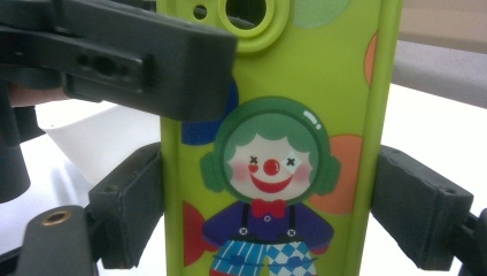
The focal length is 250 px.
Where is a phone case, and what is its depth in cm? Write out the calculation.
Location: (268, 169)
Opposite edges: (162, 138), (379, 138)
Size in the image = 379 - 162 = 217 px
True size ≈ 6.6 cm
Depth = focal length * true size / size in the image = 250 * 6.6 / 217 = 7.6 cm
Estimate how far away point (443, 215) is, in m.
0.061
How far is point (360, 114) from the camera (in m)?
0.073
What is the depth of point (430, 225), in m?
0.063
